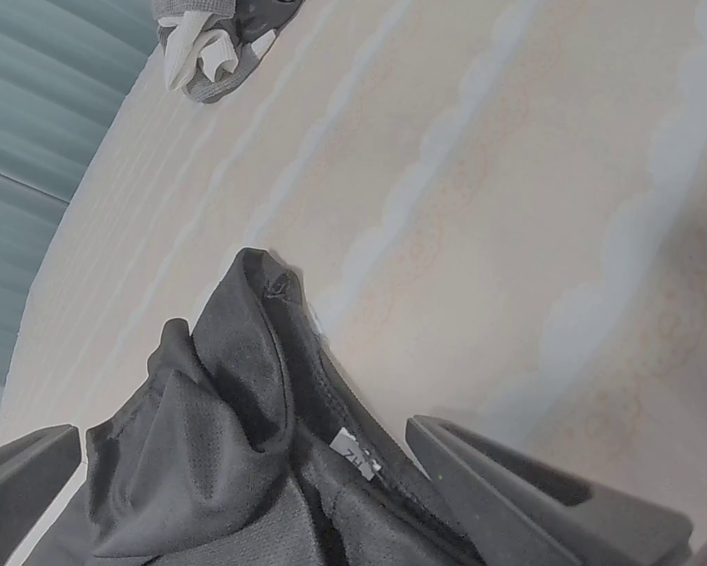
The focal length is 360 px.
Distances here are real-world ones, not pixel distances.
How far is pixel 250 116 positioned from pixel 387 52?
121 mm

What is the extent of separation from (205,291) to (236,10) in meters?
0.234

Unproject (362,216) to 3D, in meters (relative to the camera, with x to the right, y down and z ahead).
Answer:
(0.004, -0.027, 0.150)

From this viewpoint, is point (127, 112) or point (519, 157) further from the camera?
point (127, 112)

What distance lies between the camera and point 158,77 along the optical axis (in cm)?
58.9

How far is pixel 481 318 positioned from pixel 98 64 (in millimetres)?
1613

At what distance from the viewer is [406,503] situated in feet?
0.339

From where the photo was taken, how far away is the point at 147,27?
1.034 meters

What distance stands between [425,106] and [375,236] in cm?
5.9

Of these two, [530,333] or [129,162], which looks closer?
[530,333]

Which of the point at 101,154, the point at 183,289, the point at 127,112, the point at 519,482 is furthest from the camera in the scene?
the point at 101,154

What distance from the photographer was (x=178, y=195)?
28.2 cm

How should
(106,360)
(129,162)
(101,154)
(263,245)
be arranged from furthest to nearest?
(101,154), (129,162), (106,360), (263,245)

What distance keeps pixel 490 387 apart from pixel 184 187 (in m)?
0.278

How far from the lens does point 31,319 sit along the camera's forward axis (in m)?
0.787

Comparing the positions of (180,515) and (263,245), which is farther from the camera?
(263,245)

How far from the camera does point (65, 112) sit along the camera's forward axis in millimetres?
1046

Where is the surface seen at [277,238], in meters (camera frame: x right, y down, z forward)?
(-0.038, -0.022, 0.180)

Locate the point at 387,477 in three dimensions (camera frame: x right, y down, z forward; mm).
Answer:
(13, 60, 110)

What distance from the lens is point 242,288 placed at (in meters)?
0.155

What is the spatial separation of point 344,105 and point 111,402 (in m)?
0.281

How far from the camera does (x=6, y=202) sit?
1.095 metres

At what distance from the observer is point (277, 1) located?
0.780 feet
